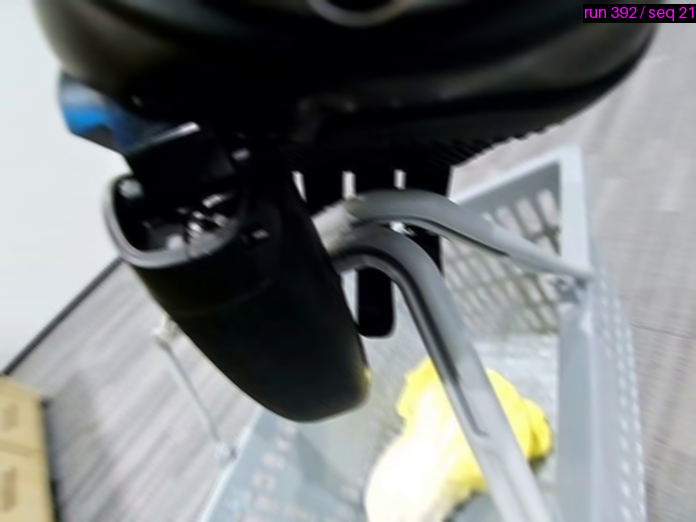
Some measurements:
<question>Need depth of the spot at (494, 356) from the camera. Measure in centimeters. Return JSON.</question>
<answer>{"estimate_cm": 36.4}</answer>
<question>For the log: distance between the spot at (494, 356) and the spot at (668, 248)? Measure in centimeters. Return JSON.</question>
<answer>{"estimate_cm": 53.6}</answer>
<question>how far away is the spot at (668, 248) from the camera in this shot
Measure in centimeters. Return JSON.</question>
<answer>{"estimate_cm": 62.1}</answer>
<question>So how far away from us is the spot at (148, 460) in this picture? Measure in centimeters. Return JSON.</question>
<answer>{"estimate_cm": 99.3}</answer>
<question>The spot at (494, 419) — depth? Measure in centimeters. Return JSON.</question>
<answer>{"estimate_cm": 8.7}</answer>
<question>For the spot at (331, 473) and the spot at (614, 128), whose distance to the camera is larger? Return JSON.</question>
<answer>{"estimate": "spot at (614, 128)"}</answer>
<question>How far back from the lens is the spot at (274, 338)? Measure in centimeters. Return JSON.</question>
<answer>{"estimate_cm": 6.0}</answer>
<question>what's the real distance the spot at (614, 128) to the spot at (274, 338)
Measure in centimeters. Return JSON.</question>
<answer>{"estimate_cm": 118.5}</answer>
